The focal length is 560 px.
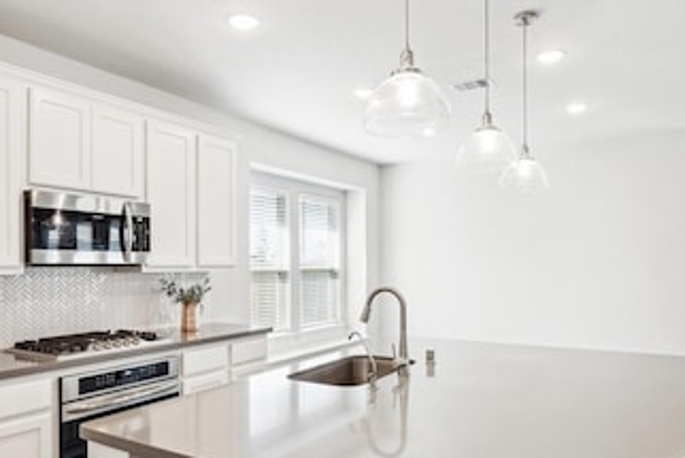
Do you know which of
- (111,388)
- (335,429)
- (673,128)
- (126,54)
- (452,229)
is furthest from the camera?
(452,229)

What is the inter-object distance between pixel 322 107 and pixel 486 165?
82.1 inches

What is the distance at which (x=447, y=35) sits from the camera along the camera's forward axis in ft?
10.4

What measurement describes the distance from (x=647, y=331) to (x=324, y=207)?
138 inches

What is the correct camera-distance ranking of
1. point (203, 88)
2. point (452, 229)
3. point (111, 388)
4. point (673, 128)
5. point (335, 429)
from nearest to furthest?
point (335, 429) < point (111, 388) < point (203, 88) < point (673, 128) < point (452, 229)

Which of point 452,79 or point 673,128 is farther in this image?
point 673,128

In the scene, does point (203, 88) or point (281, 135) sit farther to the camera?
point (281, 135)

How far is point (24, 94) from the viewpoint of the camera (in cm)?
294

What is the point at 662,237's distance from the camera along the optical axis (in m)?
5.42

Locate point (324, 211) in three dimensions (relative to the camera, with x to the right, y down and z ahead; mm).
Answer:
(-213, -170, 6436)

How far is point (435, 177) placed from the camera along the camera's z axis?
22.0ft

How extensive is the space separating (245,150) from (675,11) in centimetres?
322

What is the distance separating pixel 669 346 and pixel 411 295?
8.77ft

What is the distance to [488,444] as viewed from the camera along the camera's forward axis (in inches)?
56.8

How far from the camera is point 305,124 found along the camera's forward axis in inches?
199

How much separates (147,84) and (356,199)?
3212 millimetres

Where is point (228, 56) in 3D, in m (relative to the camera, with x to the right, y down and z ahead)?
(-0.69, -1.03, 3.48)

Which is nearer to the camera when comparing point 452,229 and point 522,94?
point 522,94

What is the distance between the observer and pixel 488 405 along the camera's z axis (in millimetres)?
1852

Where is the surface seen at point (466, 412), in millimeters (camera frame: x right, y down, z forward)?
(395, 588, 1768)

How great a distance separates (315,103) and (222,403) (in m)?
3.00

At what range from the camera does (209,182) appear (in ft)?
13.6

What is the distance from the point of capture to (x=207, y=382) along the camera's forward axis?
142 inches
